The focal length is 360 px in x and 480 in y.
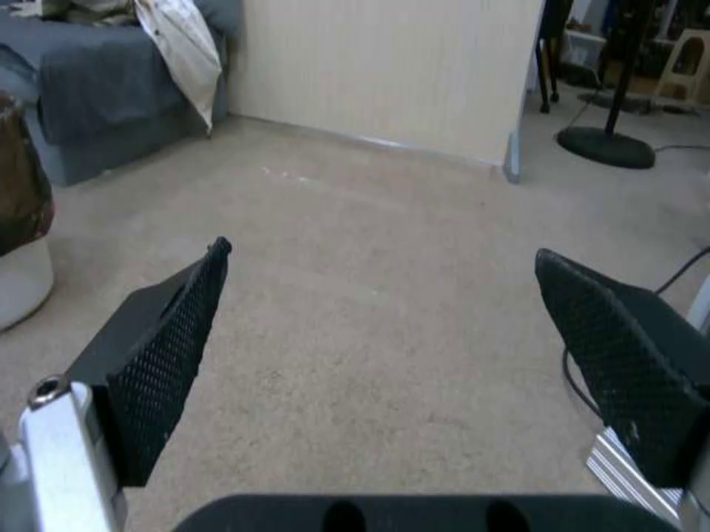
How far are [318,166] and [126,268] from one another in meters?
0.63

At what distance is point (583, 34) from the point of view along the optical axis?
9.869ft

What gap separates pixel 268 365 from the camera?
551mm

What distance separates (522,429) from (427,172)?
2.749ft

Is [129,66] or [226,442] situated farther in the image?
[129,66]

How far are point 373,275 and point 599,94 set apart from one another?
2.82 m

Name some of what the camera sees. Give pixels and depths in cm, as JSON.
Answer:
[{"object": "trash can", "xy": [22, 244], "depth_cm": 56.1}]

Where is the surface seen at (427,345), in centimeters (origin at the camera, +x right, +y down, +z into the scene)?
(11.9, 9.7, 60.9)

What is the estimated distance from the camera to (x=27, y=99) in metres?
0.85

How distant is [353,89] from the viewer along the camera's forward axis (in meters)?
1.38

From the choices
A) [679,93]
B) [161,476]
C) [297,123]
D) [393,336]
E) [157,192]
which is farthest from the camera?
[679,93]

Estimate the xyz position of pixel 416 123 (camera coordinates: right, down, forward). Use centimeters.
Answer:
(22.4, -41.0, 135.8)

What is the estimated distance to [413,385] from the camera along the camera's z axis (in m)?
0.54

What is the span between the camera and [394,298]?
703 millimetres

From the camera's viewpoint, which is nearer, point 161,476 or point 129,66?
point 161,476

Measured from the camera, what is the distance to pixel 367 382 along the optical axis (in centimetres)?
54.1

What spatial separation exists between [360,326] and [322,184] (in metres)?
0.54

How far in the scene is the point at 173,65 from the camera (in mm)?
1124
